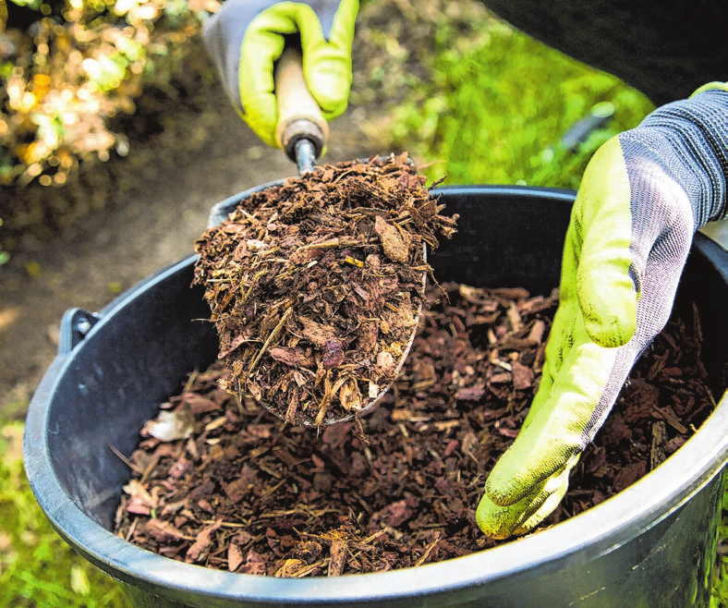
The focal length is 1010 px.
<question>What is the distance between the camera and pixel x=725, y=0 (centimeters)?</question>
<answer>Depth: 67.3 cm.</answer>
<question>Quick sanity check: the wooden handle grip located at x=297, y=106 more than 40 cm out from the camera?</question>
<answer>yep</answer>
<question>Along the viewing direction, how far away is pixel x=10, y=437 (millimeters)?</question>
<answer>Maybe 807 mm.</answer>
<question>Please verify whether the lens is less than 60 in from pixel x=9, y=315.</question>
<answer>yep</answer>
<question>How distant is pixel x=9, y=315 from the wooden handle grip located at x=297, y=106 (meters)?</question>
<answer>It's about 0.417 m.</answer>
